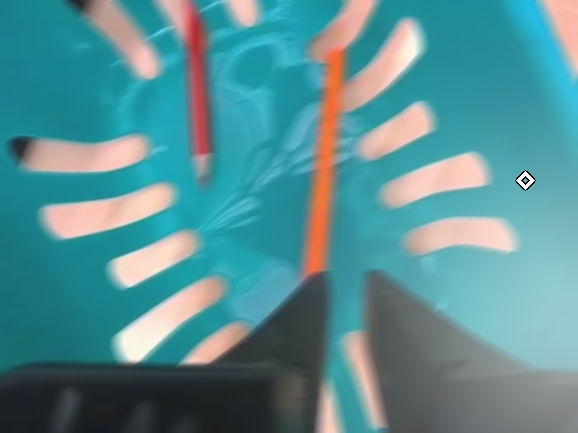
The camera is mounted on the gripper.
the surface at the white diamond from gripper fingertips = 2.4 inches
